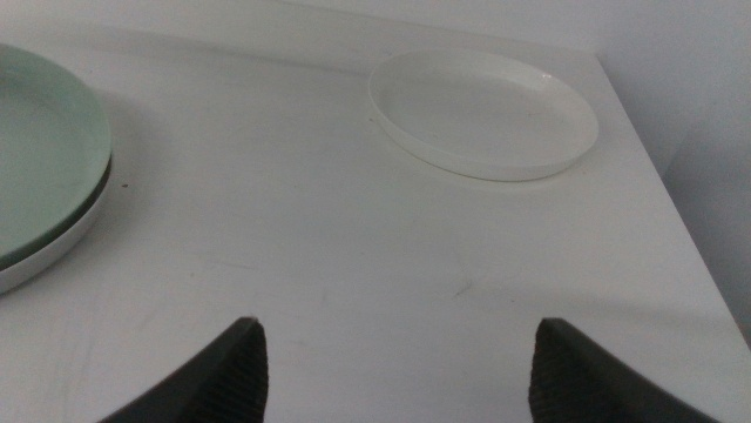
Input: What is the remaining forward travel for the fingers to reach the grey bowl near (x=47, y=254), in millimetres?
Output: Around 134 millimetres to go.
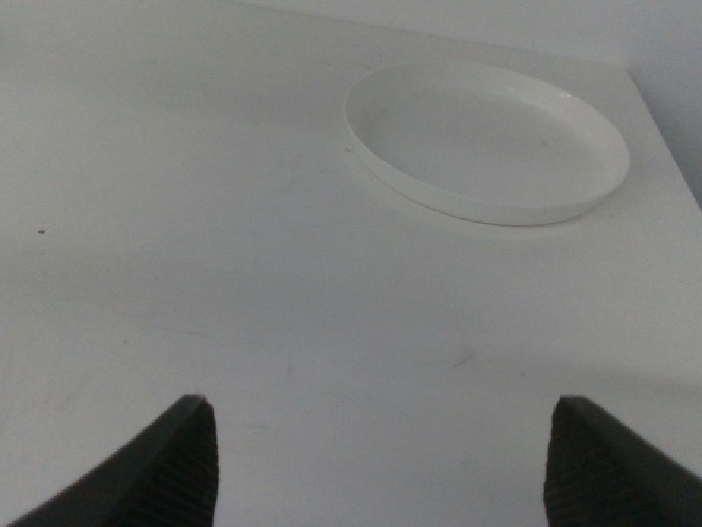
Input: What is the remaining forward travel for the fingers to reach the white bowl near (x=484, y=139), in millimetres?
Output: Around 348 millimetres to go.
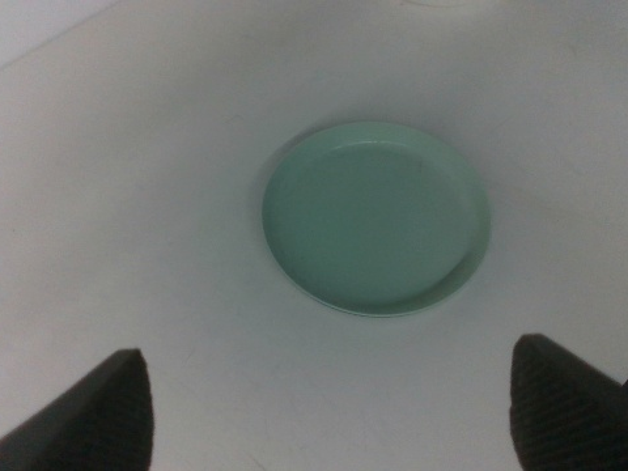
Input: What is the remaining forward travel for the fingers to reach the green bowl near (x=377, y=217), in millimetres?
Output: Around 370 millimetres to go.
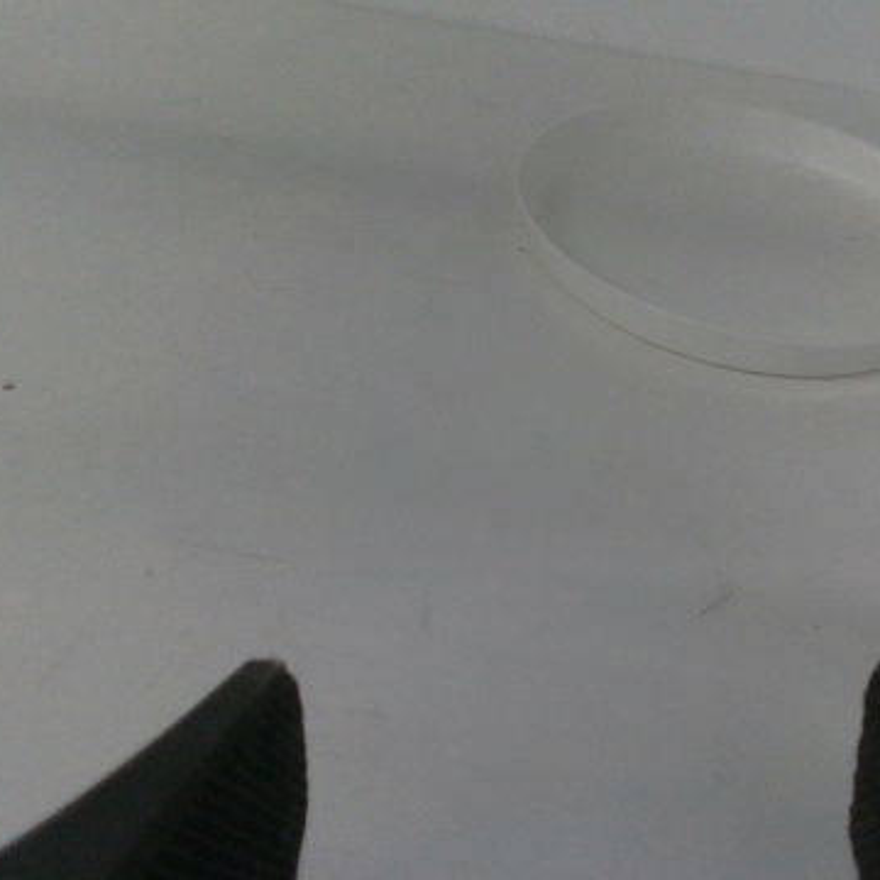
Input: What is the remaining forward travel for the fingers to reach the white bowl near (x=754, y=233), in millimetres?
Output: Around 349 millimetres to go.
